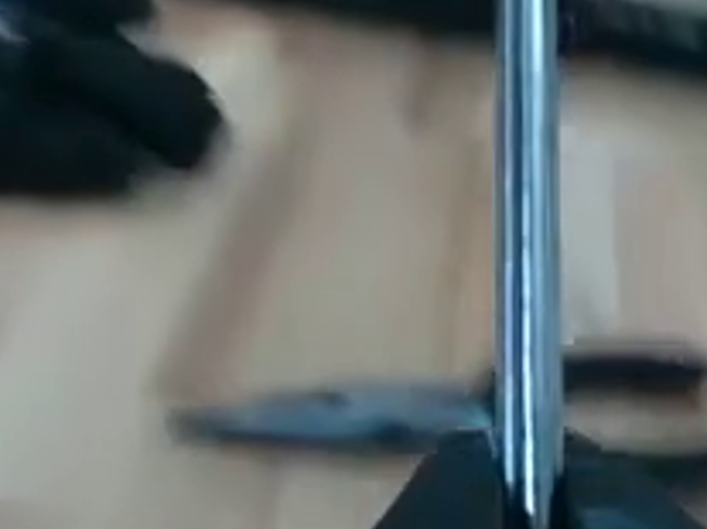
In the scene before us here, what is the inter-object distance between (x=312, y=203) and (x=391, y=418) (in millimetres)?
122

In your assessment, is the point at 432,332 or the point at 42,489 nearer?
the point at 42,489

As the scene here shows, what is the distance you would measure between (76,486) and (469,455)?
18.8 cm

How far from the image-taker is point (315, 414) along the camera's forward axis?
0.29 metres

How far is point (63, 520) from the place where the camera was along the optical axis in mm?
259

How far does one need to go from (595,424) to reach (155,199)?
0.551ft

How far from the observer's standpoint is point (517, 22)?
10.3cm

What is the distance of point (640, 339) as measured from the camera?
0.34 m

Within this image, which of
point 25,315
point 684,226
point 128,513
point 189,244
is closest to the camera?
point 128,513

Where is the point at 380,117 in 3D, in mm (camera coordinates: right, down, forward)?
(12, -59, 451)

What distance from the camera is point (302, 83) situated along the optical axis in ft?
1.54

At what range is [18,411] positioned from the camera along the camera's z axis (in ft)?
0.94

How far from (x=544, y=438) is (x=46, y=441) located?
0.687ft

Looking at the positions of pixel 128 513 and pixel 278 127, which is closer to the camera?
pixel 128 513

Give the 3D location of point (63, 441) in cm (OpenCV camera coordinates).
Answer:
(-7.2, 4.5, 28.1)

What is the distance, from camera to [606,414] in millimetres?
309

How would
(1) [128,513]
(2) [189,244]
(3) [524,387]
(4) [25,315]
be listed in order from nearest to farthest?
(3) [524,387], (1) [128,513], (4) [25,315], (2) [189,244]

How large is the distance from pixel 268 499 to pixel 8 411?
0.236 ft

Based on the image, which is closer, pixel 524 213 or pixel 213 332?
pixel 524 213

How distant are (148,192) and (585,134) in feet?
0.61

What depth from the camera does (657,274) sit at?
0.38m

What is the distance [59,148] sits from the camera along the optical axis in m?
0.37

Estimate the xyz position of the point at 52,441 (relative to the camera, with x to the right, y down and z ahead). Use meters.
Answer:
(-0.075, 0.045, 0.280)
